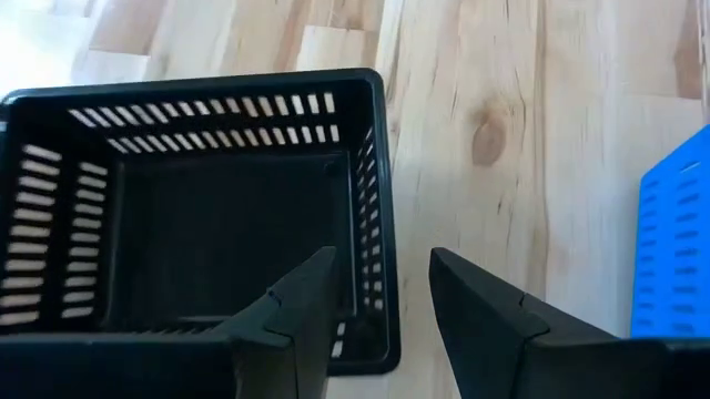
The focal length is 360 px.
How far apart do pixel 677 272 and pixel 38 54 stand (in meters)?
0.347

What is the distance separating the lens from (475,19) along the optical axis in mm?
209

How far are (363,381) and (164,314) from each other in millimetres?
105

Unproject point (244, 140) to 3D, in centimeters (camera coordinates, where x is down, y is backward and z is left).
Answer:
(-3.2, -18.3, 5.8)

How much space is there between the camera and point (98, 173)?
0.185 metres

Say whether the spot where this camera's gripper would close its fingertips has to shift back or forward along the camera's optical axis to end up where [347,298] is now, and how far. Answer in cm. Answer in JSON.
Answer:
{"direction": "forward", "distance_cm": 6.9}

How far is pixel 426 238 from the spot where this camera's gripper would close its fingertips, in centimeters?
7.8

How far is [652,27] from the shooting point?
203 millimetres

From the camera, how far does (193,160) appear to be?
0.644 feet

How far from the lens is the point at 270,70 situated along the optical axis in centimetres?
20.7

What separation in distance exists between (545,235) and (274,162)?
14.6cm

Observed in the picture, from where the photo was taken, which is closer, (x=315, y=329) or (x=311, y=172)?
(x=315, y=329)

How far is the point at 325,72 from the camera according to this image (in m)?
0.145

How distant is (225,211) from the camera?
0.190 meters

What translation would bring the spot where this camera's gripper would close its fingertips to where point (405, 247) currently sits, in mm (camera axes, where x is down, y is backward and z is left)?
(4, -74, -14)

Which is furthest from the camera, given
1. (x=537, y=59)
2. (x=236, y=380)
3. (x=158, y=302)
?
(x=537, y=59)

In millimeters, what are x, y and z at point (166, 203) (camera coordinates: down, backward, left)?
(0, -192, 103)

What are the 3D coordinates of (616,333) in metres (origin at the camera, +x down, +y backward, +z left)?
(0.063, -0.171, -0.124)

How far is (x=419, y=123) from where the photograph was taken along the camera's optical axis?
197 millimetres

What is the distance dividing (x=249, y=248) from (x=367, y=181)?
0.239 feet

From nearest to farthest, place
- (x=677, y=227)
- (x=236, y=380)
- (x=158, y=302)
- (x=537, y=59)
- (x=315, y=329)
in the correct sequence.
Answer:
(x=236, y=380)
(x=315, y=329)
(x=677, y=227)
(x=158, y=302)
(x=537, y=59)

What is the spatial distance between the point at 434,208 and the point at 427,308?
1.98 inches

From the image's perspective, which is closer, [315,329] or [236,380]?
[236,380]

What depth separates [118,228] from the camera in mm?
190

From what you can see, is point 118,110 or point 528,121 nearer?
point 118,110

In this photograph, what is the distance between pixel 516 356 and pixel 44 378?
2.53 inches

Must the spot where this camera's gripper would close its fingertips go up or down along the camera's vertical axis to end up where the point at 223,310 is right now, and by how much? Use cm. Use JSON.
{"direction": "down", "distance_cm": 3.5}
